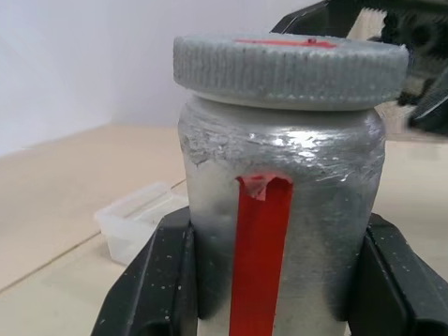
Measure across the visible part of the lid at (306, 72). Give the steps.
True size ≈ 4.2 cm
Opposite edges: (173, 65), (404, 78)
Size in pixels = √((404 − 173)² + (78 − 65)²) = 231 px
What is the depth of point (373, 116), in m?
0.07
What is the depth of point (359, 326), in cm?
7.8
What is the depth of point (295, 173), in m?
0.06
